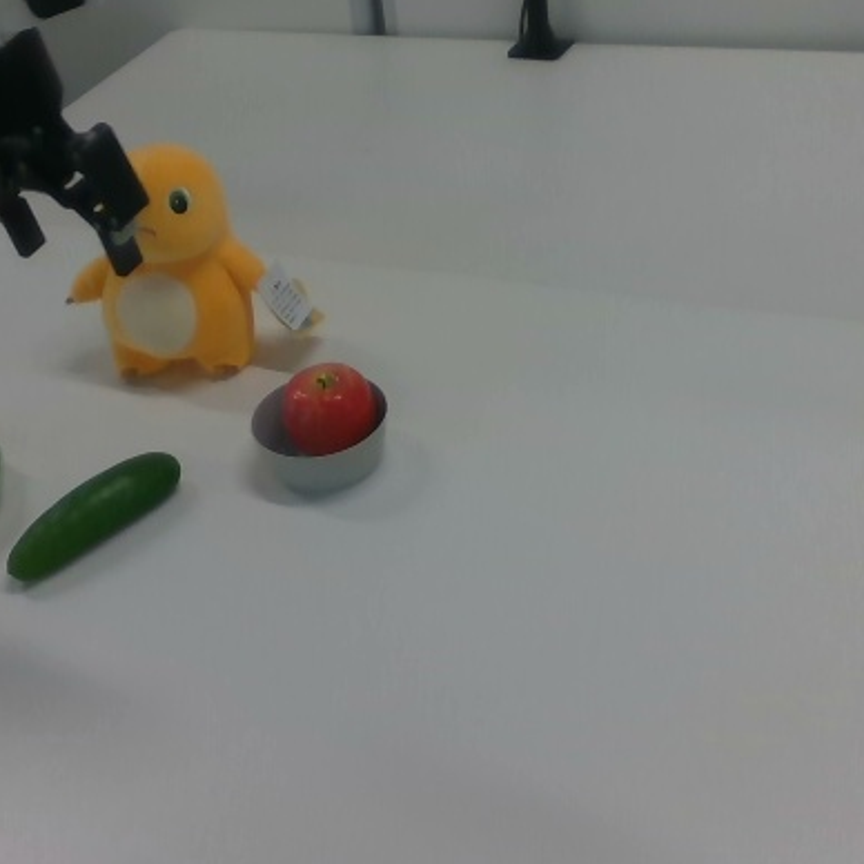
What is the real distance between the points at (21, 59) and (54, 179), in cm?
7.9
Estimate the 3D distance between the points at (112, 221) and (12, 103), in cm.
9.1
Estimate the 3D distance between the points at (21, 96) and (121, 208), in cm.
8.7
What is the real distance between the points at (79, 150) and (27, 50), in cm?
6.4
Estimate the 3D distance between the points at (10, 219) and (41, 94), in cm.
12.7
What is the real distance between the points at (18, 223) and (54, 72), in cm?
13.2
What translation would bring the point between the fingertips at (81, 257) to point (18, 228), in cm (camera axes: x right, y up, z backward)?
-4.4, 2.0, -1.0
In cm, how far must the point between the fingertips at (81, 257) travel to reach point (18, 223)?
5.0
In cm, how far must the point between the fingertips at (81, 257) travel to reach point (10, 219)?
5.4
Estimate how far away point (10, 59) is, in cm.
77.7
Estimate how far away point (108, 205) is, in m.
0.82
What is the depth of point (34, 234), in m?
0.92
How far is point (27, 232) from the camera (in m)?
0.91
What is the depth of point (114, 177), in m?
0.81
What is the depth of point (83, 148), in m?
0.80
